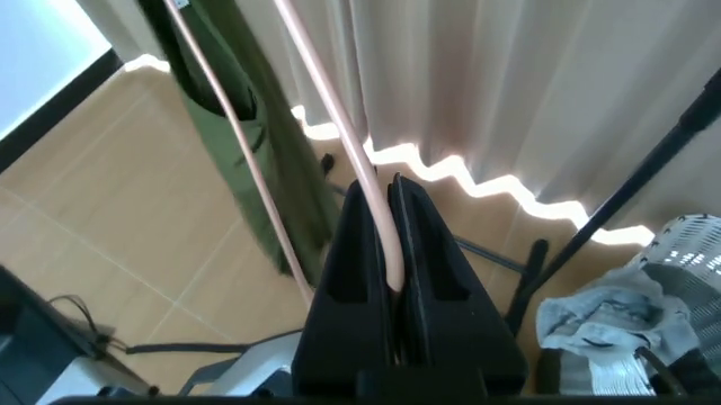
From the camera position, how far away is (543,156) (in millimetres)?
986

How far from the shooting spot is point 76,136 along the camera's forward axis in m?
1.500

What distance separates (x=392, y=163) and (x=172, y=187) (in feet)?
2.593

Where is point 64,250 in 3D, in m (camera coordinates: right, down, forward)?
(-1.023, 0.164, 1.281)

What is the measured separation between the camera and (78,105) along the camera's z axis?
158.0 centimetres

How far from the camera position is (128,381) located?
0.368 metres

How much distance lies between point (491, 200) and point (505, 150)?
0.529 ft

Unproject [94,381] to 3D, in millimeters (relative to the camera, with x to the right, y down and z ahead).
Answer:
(-253, 173, 352)

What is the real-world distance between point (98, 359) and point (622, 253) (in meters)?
1.156

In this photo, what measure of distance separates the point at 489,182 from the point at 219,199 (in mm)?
895

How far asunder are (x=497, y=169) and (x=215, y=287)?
0.936m

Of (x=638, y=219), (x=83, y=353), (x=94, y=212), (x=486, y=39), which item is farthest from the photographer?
(x=94, y=212)

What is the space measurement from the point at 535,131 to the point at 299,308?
2.644 ft

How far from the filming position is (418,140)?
112.6cm

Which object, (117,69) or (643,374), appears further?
(117,69)

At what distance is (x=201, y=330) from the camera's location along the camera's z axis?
3.570ft

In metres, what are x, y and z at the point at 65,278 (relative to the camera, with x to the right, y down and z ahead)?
(-0.981, 0.253, 1.233)

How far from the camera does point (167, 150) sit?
1392 millimetres

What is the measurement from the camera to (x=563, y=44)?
0.687 m

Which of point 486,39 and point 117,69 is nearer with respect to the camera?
point 486,39

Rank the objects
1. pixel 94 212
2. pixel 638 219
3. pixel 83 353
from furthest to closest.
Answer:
pixel 94 212 → pixel 638 219 → pixel 83 353

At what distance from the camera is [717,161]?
2.603 feet
